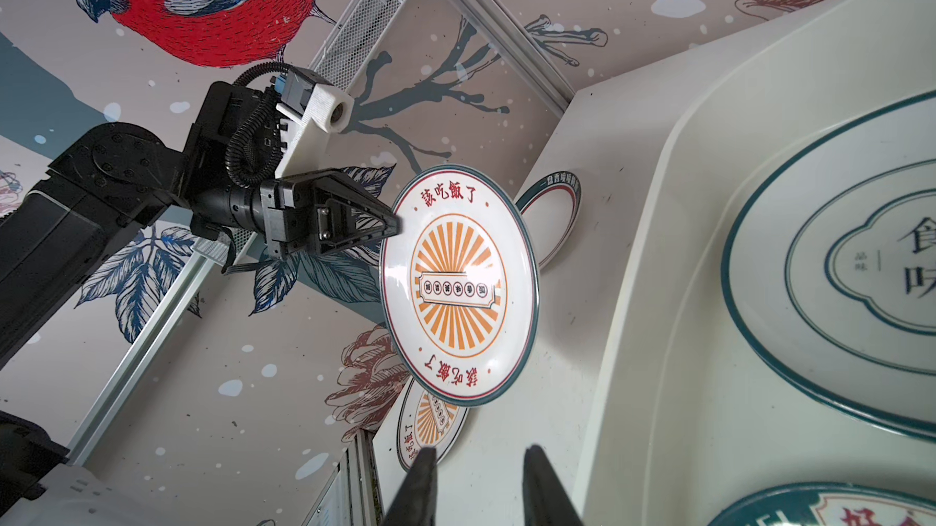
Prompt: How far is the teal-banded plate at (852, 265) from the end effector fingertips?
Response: ~24.4 cm

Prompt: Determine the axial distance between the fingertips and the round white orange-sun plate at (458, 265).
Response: ~19.3 cm

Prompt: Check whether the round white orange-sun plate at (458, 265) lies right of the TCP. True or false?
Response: False

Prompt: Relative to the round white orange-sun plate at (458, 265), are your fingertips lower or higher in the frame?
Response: Lower

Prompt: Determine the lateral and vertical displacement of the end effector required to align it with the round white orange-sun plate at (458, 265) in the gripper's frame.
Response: Left: 1.4 cm, down: 4.5 cm

